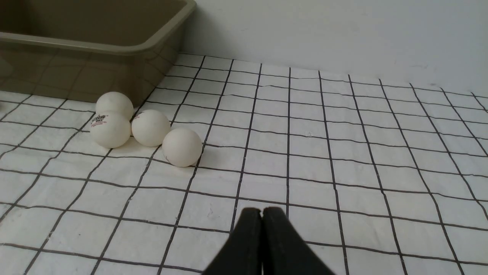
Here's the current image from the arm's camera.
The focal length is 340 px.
width of the ball near <182, 146> = 3.9 cm.
